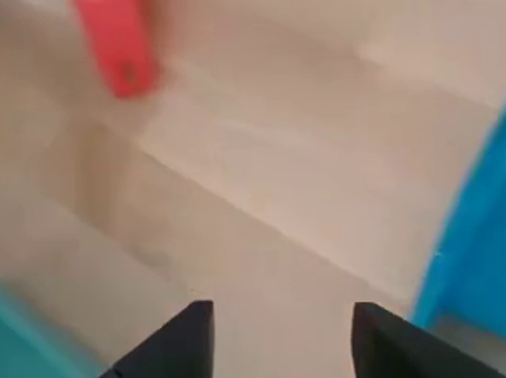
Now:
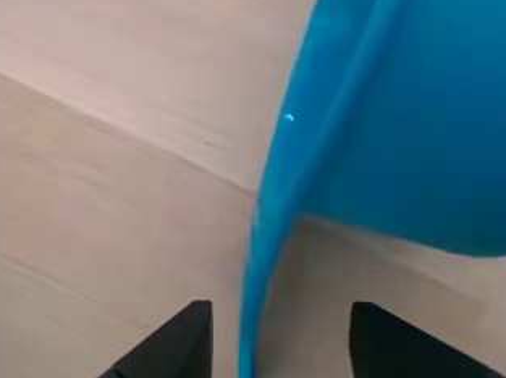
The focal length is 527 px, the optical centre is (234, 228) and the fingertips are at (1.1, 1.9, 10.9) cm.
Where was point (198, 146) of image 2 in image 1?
[378, 275]
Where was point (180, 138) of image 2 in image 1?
[367, 269]
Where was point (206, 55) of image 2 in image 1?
[388, 218]
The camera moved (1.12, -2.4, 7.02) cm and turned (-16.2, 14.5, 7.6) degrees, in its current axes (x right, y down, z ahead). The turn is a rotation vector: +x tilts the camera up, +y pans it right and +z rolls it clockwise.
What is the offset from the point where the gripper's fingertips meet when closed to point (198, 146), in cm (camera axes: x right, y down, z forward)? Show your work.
Same point in image 1: (378, 275)
Lens distortion: small
Without the rotation = (378, 275) rotated by (16.2, -14.5, -7.6) degrees = (237, 115)
Shift in x = 237 - 198 = 39 px
Pixels from centre = 237 - 234 = 3 px
Depth = (focal length * move right - pixels from centre * move ahead) / shift = (527 * 1.12 - 3 * 7.02) / 39 = (590.24 - 21.06) / 39 = 569.18 / 39 = 14.6 cm
Right of the camera = (x - centre x) * depth / focal length = (198 - 234) * 14.6 / 527 = -1.0 cm
Down from the camera = (y - centre y) * depth / focal length = (146 - 228) * 14.6 / 527 = -2.3 cm
Offset = (right, down, depth) - fingertips = (-1.0, -2.3, 14.6) - (1.1, 1.9, 10.9) = (-2.1, -4.2, 3.7) cm
If I closed now, would that point be between the fingertips? no
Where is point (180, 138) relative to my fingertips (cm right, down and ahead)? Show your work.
Same point in image 1: (367, 269)
Lens distortion: small
Without the rotation = (367, 269) rotated by (16.2, -14.5, -7.6) degrees = (226, 110)
Shift in x = 226 - 180 = 46 px
Pixels from centre = 226 - 234 = -8 px
Depth = (focal length * move right - pixels from centre * move ahead) / shift = (527 * 1.12 - (-8) * 7.02) / 46 = (590.24 - (-56.16)) / 46 = 646.4 / 46 = 14.1 cm
Right of the camera = (x - centre x) * depth / focal length = (180 - 234) * 14.1 / 527 = -1.4 cm
Down from the camera = (y - centre y) * depth / focal length = (138 - 228) * 14.1 / 527 = -2.4 cm
Offset = (right, down, depth) - fingertips = (-1.4, -2.4, 14.1) - (1.1, 1.9, 10.9) = (-2.5, -4.3, 3.2) cm
If I closed now, would that point be between the fingertips? no
